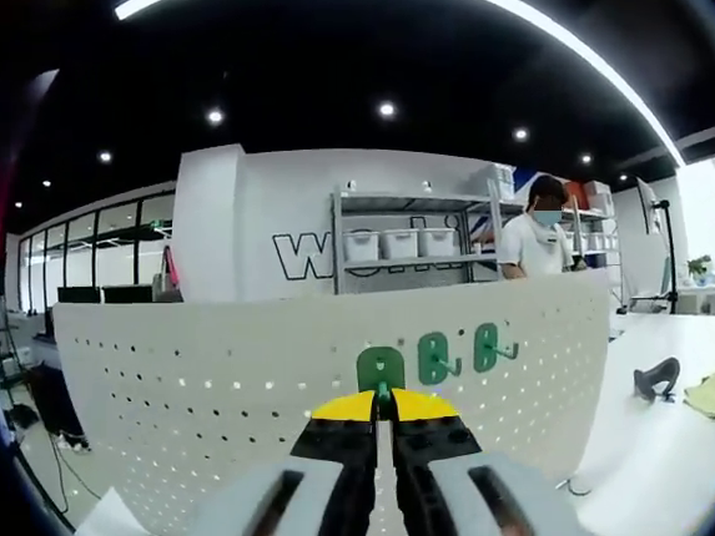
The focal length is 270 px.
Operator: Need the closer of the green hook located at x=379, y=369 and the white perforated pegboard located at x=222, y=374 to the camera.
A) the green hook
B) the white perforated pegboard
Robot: A
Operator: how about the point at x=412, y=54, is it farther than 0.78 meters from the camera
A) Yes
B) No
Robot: A
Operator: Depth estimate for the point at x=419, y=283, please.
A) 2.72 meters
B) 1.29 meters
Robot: A
